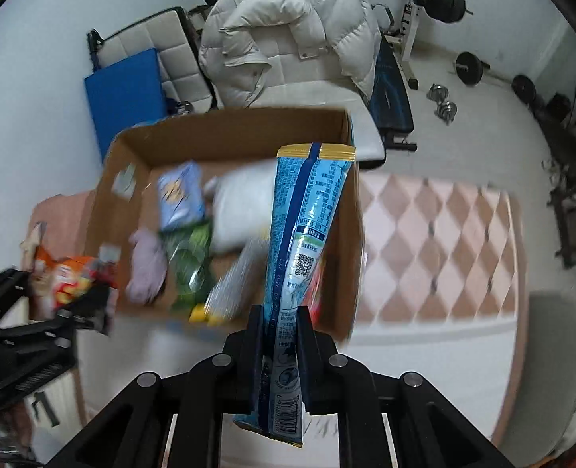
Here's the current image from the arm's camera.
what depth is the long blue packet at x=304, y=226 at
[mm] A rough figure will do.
105mm.
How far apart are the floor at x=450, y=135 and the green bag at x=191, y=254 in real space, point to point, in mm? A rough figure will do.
1550mm.
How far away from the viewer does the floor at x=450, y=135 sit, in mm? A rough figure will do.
1171mm.
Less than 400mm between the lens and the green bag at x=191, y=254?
Yes.
